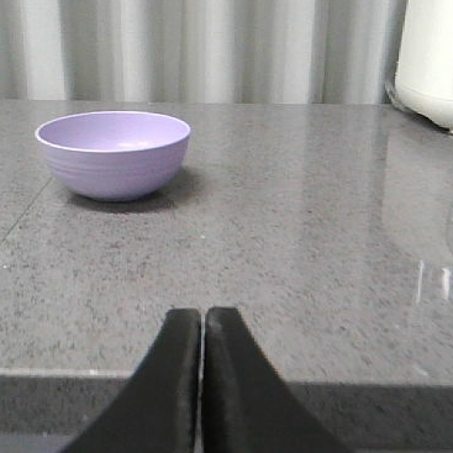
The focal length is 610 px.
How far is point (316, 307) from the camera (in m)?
0.37
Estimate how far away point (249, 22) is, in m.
0.89
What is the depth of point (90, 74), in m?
0.93
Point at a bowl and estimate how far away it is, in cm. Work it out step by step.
Pixel: (110, 154)
Endpoints: (43, 156), (183, 156)
Apparent size = 183 - 43 = 140 px
Actual size: about 11.3 cm
Depth = focal length * actual size / apparent size = 610 * 11.3 / 140 = 49.2 cm
